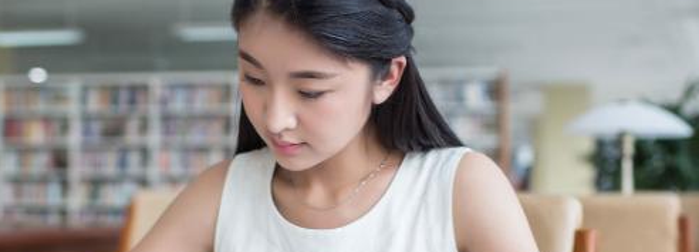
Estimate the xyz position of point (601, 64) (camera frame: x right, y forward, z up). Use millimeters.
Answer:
(3420, 15809, 830)

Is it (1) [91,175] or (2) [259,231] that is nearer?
(2) [259,231]

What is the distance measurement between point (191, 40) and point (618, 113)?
387cm

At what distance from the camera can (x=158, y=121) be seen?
932cm

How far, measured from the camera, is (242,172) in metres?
1.21

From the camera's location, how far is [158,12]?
25.3 feet

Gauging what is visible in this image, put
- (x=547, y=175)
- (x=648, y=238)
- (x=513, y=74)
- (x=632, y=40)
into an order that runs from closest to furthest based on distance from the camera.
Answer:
1. (x=648, y=238)
2. (x=632, y=40)
3. (x=513, y=74)
4. (x=547, y=175)

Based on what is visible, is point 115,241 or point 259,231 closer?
point 259,231

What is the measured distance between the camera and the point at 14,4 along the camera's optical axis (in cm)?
760

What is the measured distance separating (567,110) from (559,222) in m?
18.4

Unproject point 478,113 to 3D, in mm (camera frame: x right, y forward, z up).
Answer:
(1030, 9325, 103)

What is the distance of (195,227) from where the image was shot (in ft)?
3.90

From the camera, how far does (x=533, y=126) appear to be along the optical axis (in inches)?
1020

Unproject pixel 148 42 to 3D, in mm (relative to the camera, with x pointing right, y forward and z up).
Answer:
(-1560, 8952, 650)

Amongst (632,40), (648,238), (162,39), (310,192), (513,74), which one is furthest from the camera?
(513,74)

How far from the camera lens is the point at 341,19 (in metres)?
1.00

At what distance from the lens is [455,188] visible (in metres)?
1.10

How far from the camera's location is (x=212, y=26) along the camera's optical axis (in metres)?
6.89

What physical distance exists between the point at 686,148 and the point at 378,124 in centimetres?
755

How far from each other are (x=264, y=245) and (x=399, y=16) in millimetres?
268

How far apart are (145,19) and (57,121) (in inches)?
71.7

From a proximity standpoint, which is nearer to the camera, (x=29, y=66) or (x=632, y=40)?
(x=29, y=66)

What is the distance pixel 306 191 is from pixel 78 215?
28.3ft
